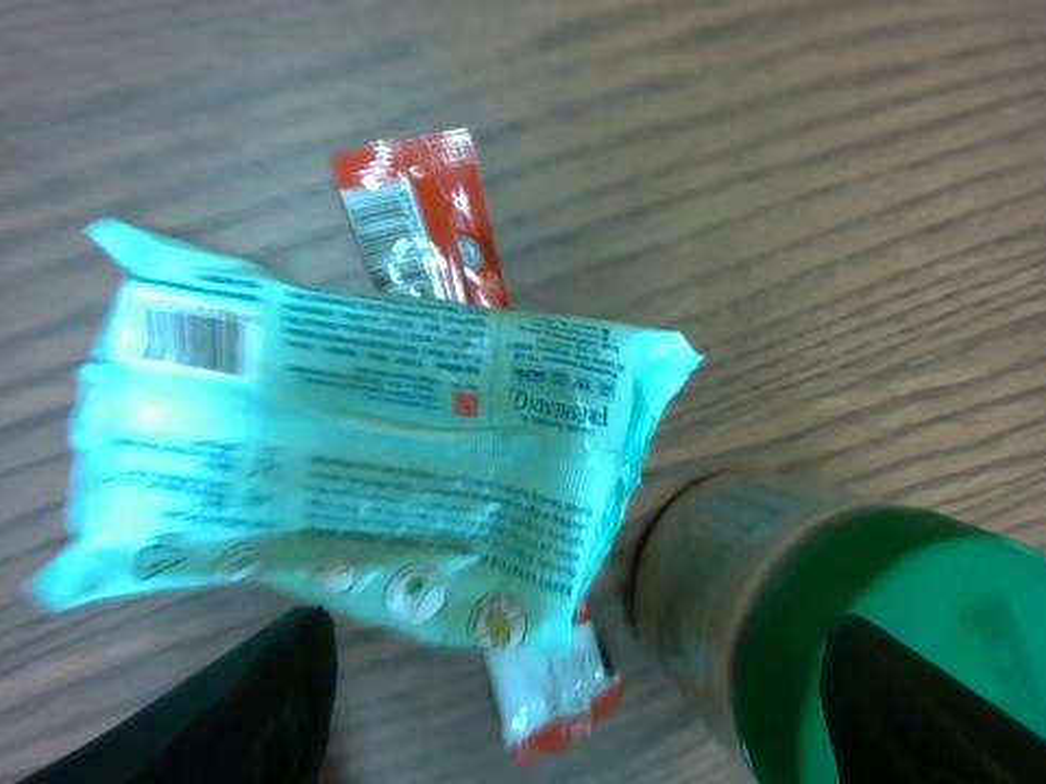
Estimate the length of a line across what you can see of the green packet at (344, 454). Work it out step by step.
True span ≈ 11.9 cm
Edge pixels: (75, 413), (626, 498)
Span in the image = sqrt((626 - 75)^2 + (498 - 413)^2) = 558 px
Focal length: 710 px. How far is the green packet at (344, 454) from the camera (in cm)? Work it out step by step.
Distance from the camera = focal length * true span / span in the image = 710 * 11.9 / 558 = 15.1 cm
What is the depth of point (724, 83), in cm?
19.6
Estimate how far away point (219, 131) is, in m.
0.162
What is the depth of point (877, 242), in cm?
21.1
